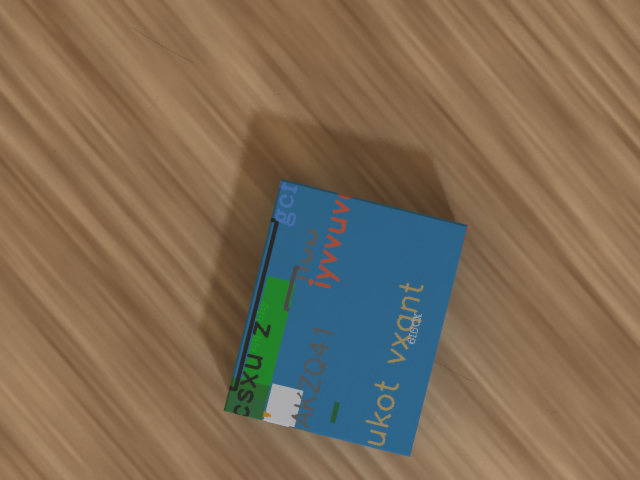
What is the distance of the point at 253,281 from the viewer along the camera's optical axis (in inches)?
13.22

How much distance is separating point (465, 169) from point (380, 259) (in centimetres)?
5.5

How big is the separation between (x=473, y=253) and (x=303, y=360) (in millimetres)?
80

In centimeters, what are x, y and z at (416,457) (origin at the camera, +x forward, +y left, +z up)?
(33.6, -3.8, -8.5)

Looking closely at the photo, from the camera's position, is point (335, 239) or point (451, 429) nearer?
point (335, 239)

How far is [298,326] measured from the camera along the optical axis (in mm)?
310

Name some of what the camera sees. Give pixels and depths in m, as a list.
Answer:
- box [345,317]: 0.310 m

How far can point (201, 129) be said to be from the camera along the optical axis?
33.5cm

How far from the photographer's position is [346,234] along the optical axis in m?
0.31

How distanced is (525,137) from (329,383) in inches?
4.81

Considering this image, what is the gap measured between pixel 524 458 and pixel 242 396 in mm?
115

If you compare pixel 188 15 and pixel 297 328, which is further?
pixel 188 15

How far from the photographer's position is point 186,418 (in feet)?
1.10

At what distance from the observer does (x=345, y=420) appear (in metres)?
0.31

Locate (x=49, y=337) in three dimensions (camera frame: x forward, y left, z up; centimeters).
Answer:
(33.6, 10.6, -3.8)

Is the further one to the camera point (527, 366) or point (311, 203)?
point (527, 366)

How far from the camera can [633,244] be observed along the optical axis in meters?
0.34

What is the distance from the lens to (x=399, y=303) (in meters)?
0.31
